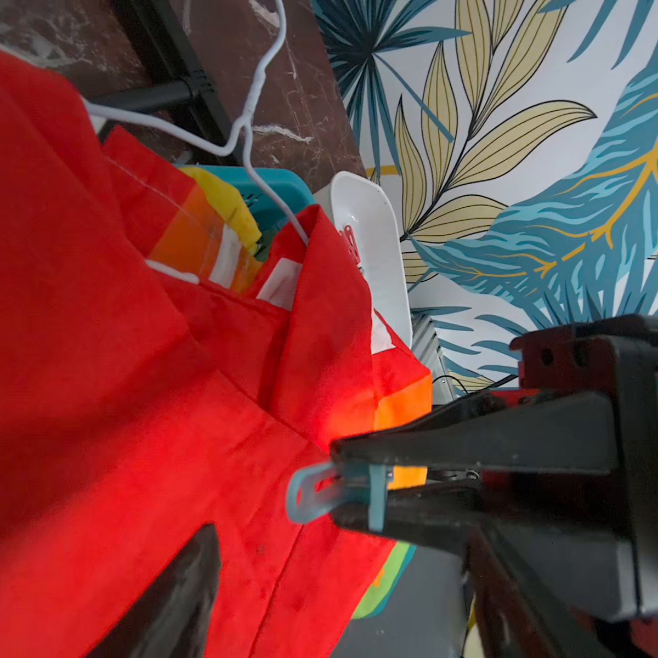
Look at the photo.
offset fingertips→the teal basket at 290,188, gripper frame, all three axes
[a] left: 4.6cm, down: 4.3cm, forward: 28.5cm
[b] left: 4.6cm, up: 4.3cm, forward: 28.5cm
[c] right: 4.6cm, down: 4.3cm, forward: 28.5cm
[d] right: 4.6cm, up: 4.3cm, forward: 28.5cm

[b] left: 4.6cm, up: 4.3cm, forward: 28.5cm

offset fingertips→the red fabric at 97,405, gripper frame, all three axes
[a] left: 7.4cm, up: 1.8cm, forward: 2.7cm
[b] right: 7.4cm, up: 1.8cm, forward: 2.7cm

[a] left: 7.4cm, up: 1.8cm, forward: 2.7cm

